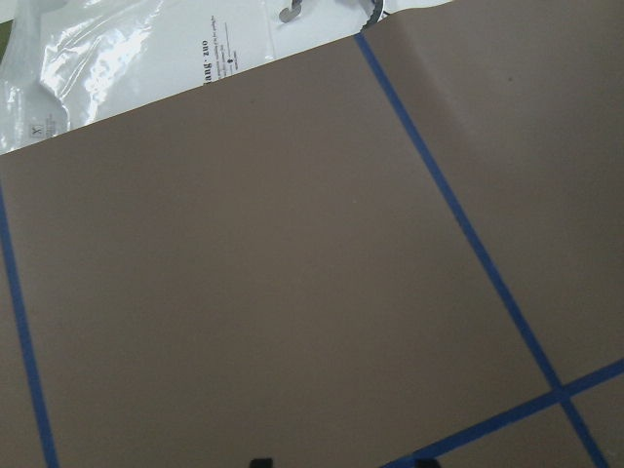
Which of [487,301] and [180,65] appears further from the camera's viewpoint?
[180,65]

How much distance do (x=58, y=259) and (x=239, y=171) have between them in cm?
18.4

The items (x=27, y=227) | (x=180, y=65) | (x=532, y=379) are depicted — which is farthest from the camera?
(x=180, y=65)

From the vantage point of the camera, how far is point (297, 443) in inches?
14.03

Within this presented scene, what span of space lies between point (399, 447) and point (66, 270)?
0.324 meters

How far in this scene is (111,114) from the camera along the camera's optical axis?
20.58 inches

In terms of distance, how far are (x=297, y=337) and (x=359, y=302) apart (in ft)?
0.198

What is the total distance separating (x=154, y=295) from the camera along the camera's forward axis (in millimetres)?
400

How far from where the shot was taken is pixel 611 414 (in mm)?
356

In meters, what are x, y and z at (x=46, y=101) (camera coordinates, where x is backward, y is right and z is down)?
(-0.529, -0.312, -0.158)

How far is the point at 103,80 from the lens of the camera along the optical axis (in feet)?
1.779

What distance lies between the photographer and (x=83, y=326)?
1.288 feet

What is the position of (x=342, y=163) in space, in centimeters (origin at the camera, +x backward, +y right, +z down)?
(-43.8, 2.9, -7.1)

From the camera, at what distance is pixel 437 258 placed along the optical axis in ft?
1.320

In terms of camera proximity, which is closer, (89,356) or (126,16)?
(89,356)

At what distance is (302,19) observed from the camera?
58.9 cm

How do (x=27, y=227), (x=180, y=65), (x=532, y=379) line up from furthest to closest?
(x=180, y=65)
(x=27, y=227)
(x=532, y=379)

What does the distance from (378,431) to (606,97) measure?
1.291ft

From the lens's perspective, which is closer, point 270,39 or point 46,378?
point 46,378

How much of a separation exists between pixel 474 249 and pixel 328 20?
1.203 ft

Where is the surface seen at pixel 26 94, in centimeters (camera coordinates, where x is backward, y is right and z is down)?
(-53.2, -33.7, -16.8)

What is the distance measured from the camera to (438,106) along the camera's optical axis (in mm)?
456

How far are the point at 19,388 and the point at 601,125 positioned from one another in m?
0.583
